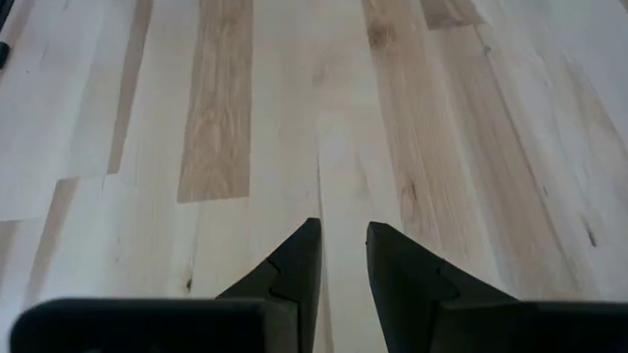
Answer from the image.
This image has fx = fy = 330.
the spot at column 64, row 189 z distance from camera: 8.6 in
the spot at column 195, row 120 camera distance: 9.0 in
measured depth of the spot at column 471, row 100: 8.3 in
